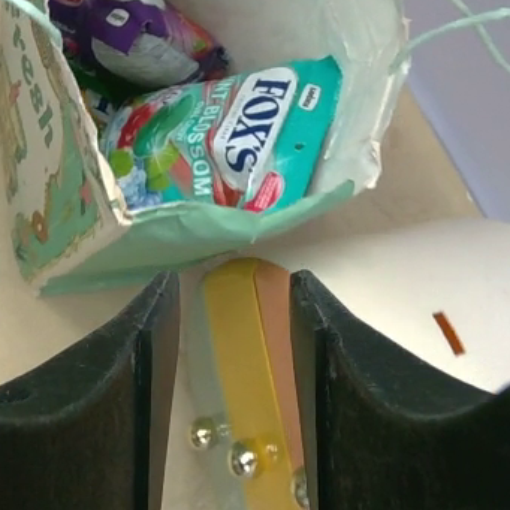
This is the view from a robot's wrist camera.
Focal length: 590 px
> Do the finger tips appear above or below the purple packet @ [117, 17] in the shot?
Below.
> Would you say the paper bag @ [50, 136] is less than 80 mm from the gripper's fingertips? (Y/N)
N.
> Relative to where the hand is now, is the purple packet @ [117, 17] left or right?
left
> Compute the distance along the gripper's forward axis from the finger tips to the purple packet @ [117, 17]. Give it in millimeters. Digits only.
223
